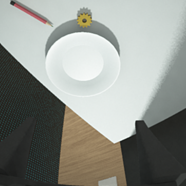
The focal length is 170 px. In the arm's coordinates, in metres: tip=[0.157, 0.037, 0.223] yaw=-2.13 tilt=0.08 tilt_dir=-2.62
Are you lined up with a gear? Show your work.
Gear: pixel (85, 22)
Going straight down, the gripper lands at: (87, 12)
Offset right in the picture ≈ -0.004 m
Offset up in the picture ≈ -0.020 m
Picture right, in the arm's axes = (cos(yaw), sin(yaw)) = (cos(-2.13), sin(-2.13)) = (-0.531, -0.848)
Picture up, in the arm's axes = (-sin(yaw), cos(yaw)) = (0.848, -0.531)
Move = offset right × picture right + offset up × picture up = -0.004 × (-0.531, -0.848) + (-0.020) × (0.848, -0.531) = (-0.015, 0.014) m
New position = tip + move = (0.157, 0.037) + (-0.015, 0.014) = (0.142, 0.051) m
Length of the move = √((-0.015)² + 0.014²) = 0.021 m
Lined up (within 0.02 m)? 0.021 ≥ 0.02, so no
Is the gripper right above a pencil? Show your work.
Pencil: pixel (30, 13)
Going straight down, the gripper lands at: (87, 12)
Offset right in the picture ≈ -0.122 m
Offset up in the picture ≈ 0.007 m
Picture right, in the arm's axes = (cos(yaw), sin(yaw)) = (cos(-2.13), sin(-2.13)) = (-0.531, -0.848)
Picture up, in the arm's axes = (-sin(yaw), cos(yaw)) = (0.848, -0.531)
Move = offset right × picture right + offset up × picture up = -0.122 × (-0.531, -0.848) + 0.007 × (0.848, -0.531) = (0.071, 0.100) m
New position = tip + move = (0.157, 0.037) + (0.071, 0.100) = (0.228, 0.137) m
Length of the move = √(0.071² + 0.100²) = 0.123 m
Lined up (within 0.02 m)? 0.123 ≥ 0.02, so no
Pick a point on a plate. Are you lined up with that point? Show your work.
Plate: pixel (83, 64)
Going straight down, the gripper lands at: (87, 12)
Offset right in the picture ≈ -0.013 m
Offset up in the picture ≈ -0.126 m
Picture right, in the arm's axes = (cos(yaw), sin(yaw)) = (cos(-2.13), sin(-2.13)) = (-0.531, -0.848)
Picture up, in the arm's axes = (-sin(yaw), cos(yaw)) = (0.848, -0.531)
Move = offset right × picture right + offset up × picture up = -0.013 × (-0.531, -0.848) + (-0.126) × (0.848, -0.531) = (-0.100, 0.078) m
New position = tip + move = (0.157, 0.037) + (-0.100, 0.078) = (0.057, 0.115) m
Length of the move = √((-0.100)² + 0.078²) = 0.127 m
Lined up (within 0.02 m)? 0.127 ≥ 0.02, so no
